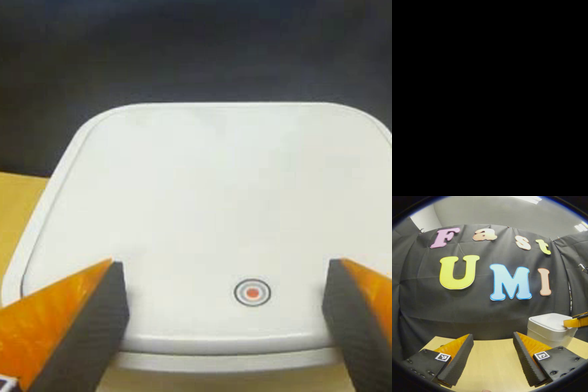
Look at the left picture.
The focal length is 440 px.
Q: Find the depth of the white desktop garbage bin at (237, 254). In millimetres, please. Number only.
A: 184
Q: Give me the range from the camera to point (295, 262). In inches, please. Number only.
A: 7.0
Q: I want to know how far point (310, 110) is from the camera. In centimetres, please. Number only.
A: 28.4
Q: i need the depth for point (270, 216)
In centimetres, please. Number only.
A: 20.3
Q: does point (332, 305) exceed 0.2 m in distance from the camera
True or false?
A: False.
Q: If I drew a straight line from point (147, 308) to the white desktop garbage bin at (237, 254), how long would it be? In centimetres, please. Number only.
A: 4.8
